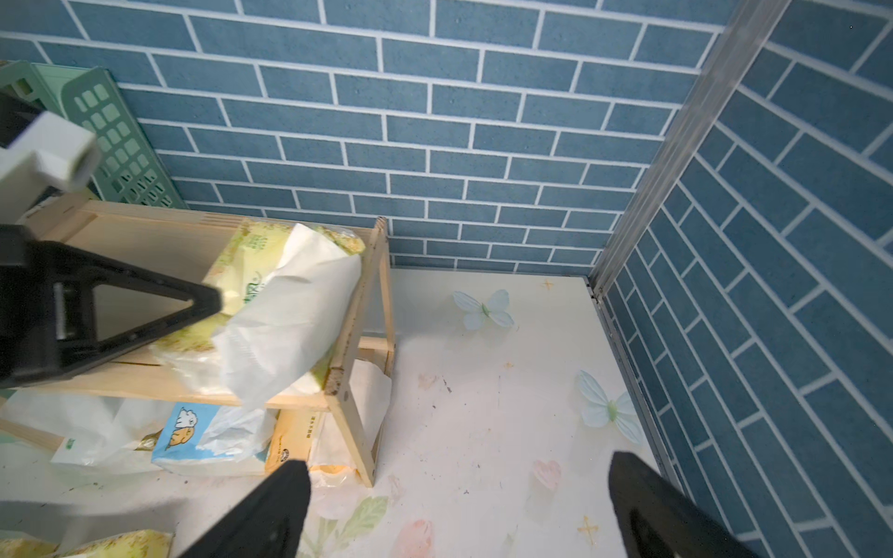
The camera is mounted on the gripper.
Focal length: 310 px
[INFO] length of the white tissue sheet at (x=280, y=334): 117 mm.
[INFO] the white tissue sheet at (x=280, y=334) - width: 55 mm.
